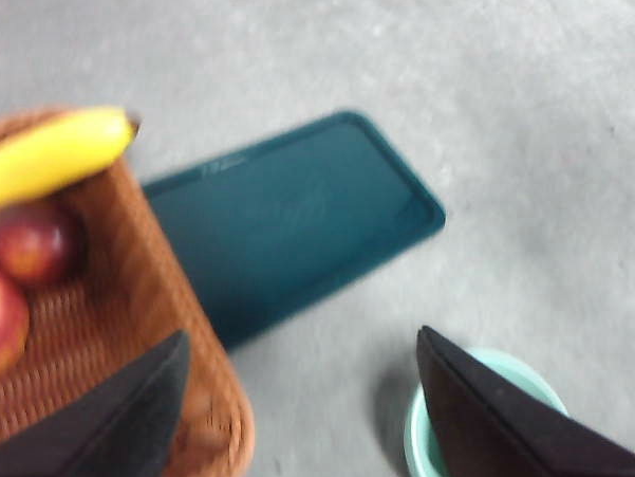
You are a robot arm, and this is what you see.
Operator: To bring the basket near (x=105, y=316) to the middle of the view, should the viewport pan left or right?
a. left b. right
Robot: a
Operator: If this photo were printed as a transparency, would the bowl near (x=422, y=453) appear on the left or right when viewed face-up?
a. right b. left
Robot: a
